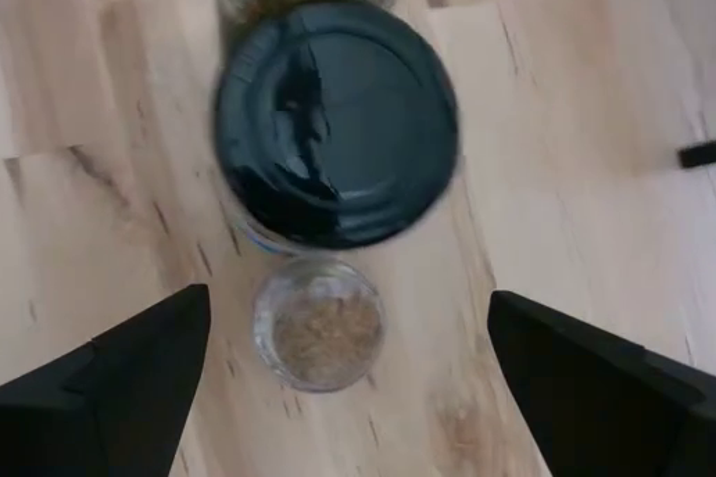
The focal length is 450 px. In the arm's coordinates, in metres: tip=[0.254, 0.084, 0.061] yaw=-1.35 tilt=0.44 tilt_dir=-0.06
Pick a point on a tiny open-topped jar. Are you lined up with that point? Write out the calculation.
Tiny open-topped jar: pixel (318, 323)
Going straight down, the gripper lands at: (343, 301)
Error right in the picture ≈ -0.008 m
Error up in the picture ≈ -0.006 m
Picture right, in the arm's axes = (cos(yaw), sin(yaw)) = (cos(-1.35), sin(-1.35)) = (0.219, -0.976)
Picture up, in the arm's axes = (-sin(yaw), cos(yaw)) = (0.976, 0.219)
Move = error right × picture right + error up × picture up = -0.008 × (0.219, -0.976) + (-0.006) × (0.976, 0.219) = (-0.008, 0.006) m
New position = tip + move = (0.254, 0.084) + (-0.008, 0.006) = (0.246, 0.090) m
Distance to move = √((-0.008)² + 0.006²) = 0.010 m
Lined up (within 0.02 m)? 0.010 < 0.02, so yes
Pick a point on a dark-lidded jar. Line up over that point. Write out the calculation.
Dark-lidded jar: pixel (336, 124)
Going straight down, the gripper lands at: (343, 301)
Error right in the picture ≈ -0.011 m
Error up in the picture ≈ 0.034 m
Picture right, in the arm's axes = (cos(yaw), sin(yaw)) = (cos(-1.35), sin(-1.35)) = (0.219, -0.976)
Picture up, in the arm's axes = (-sin(yaw), cos(yaw)) = (0.976, 0.219)
Move = error right × picture right + error up × picture up = -0.011 × (0.219, -0.976) + 0.034 × (0.976, 0.219) = (0.031, 0.018) m
New position = tip + move = (0.254, 0.084) + (0.031, 0.018) = (0.285, 0.102) m
Distance to move = √(0.031² + 0.018²) = 0.036 m
Lined up already (within 0.02 m)? 0.036 ≥ 0.02, so no
